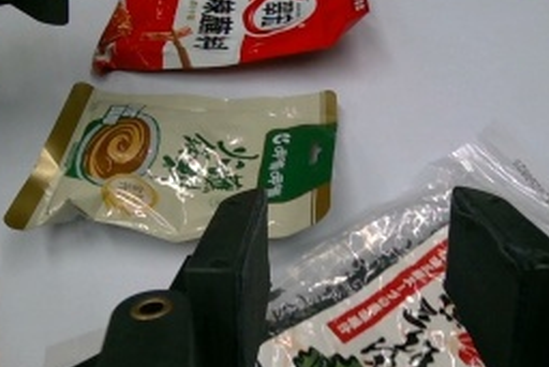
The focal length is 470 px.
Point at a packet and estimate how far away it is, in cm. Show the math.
Pixel: (151, 155)
Opposite edges: (39, 160), (330, 168)
Apparent size = √((330 − 39)² + (168 − 160)²) = 291 px
Physical size ≈ 16.9 cm
Distance from the camera = focal length × physical size ÷ apparent size = 470 × 16.9 ÷ 291 = 27.3 cm
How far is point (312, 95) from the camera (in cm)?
32.8
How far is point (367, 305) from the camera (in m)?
0.21
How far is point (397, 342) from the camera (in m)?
0.20
